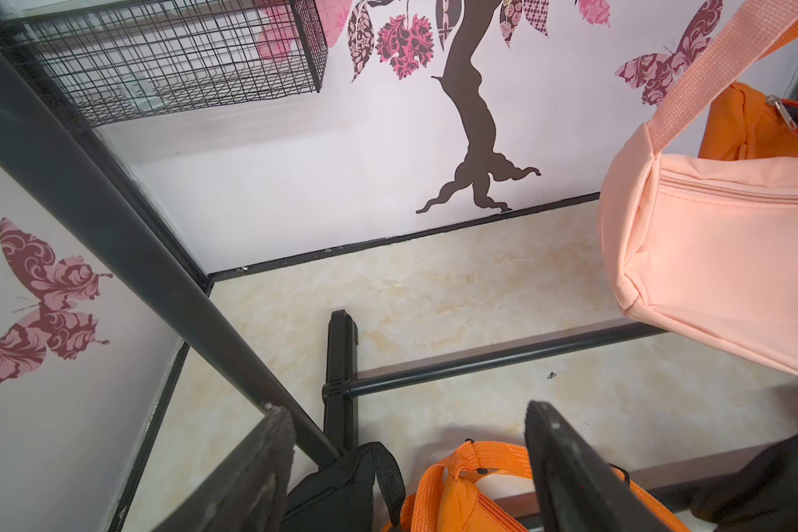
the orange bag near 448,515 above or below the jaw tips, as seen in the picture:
below
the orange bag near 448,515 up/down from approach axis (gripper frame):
253 millimeters down
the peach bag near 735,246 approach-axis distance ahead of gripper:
142 millimeters
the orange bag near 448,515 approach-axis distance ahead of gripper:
97 millimeters
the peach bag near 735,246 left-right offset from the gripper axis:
234 millimeters right
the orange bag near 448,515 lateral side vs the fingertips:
right
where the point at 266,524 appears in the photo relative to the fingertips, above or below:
below
